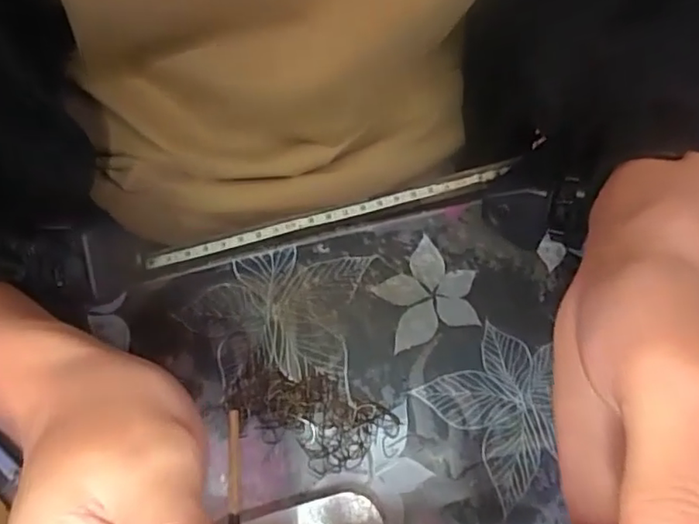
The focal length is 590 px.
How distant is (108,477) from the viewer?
13.7cm

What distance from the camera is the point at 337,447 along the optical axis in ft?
0.90

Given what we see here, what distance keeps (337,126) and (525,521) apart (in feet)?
0.91

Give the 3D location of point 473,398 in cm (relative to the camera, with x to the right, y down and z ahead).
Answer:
(6.1, 6.7, 28.4)

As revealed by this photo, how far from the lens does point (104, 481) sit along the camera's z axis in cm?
13.6

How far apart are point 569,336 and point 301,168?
0.28 meters

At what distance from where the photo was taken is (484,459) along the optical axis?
0.27 meters

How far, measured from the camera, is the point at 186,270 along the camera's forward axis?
1.042 ft

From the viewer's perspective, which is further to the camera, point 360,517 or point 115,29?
point 115,29

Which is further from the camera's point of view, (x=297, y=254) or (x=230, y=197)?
(x=230, y=197)

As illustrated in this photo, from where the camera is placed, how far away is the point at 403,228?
0.32m

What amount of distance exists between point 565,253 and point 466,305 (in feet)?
0.20

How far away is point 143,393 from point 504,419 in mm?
183

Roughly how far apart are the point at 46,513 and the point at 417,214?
0.24 m

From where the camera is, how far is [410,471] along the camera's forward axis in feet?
0.89

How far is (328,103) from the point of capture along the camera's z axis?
1.301ft

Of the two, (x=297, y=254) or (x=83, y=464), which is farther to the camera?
(x=297, y=254)

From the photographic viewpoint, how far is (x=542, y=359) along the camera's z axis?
291mm

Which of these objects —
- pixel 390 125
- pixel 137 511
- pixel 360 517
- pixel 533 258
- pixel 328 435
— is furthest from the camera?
pixel 390 125

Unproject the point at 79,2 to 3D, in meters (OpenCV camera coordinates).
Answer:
(-0.135, -0.129, 0.296)

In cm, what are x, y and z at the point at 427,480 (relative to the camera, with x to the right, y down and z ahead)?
(3.6, 10.1, 26.9)

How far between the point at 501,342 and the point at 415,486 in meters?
0.08

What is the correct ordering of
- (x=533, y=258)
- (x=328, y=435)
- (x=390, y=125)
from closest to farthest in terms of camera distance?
(x=328, y=435) < (x=533, y=258) < (x=390, y=125)
